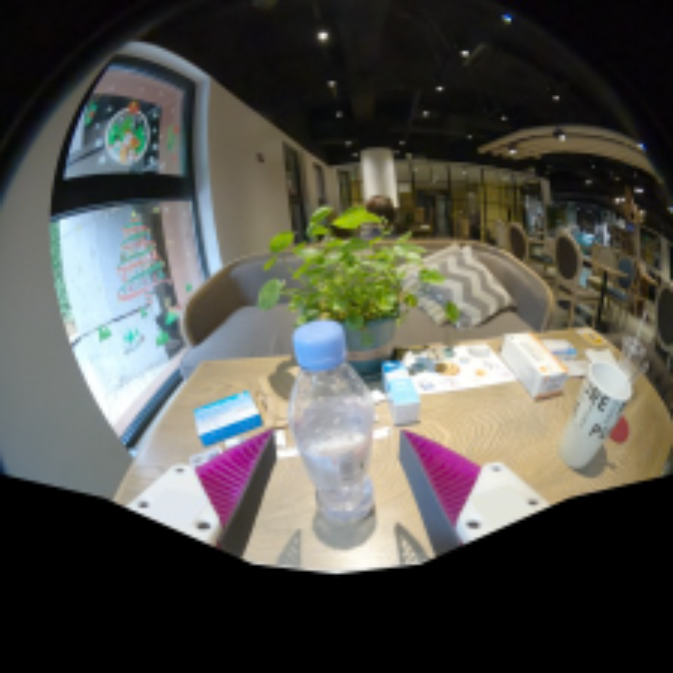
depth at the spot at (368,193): 462 centimeters
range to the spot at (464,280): 116 centimeters
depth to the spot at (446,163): 481 centimeters
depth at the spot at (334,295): 39 centimeters
